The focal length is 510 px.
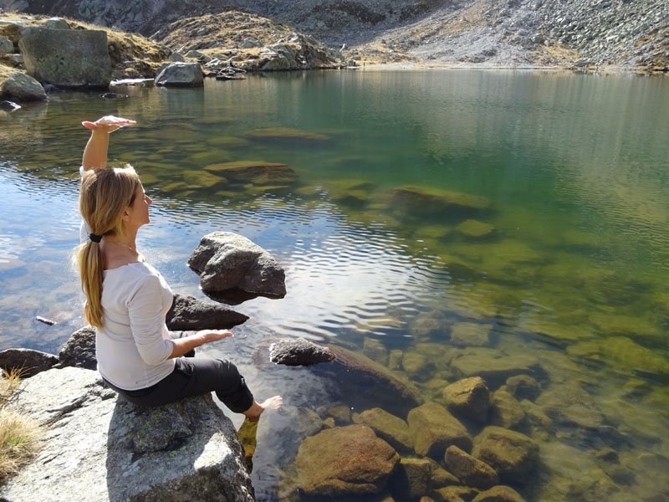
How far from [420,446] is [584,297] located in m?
4.46

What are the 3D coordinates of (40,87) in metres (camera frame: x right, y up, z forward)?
(-17.37, 9.66, 30.03)

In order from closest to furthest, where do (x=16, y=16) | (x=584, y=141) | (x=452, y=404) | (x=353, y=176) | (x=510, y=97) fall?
(x=452, y=404) → (x=353, y=176) → (x=584, y=141) → (x=510, y=97) → (x=16, y=16)

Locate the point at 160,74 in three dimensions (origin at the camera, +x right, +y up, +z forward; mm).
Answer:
(-14409, 14687, 42188)

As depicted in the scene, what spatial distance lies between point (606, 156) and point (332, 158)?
936 cm

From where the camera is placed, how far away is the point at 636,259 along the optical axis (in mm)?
9336

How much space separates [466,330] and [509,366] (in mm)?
883

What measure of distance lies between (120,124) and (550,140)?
63.0 ft

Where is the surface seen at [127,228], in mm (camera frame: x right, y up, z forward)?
(-1349, 144, 3311)

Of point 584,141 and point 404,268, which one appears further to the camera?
point 584,141

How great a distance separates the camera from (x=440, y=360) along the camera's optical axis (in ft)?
20.2

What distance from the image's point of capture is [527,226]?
1100 cm

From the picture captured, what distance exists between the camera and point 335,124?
80.8ft

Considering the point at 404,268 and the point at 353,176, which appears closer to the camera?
the point at 404,268

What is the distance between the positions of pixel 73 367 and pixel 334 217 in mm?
7318

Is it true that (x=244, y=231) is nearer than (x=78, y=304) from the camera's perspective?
No

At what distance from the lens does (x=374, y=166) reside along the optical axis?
1616 centimetres

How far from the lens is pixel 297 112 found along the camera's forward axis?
28094 mm

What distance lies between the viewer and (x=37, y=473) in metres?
3.28

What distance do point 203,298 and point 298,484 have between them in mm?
3840

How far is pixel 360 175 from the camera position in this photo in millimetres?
14922

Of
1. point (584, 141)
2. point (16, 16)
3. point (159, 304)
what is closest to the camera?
point (159, 304)

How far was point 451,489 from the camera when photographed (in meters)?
4.36
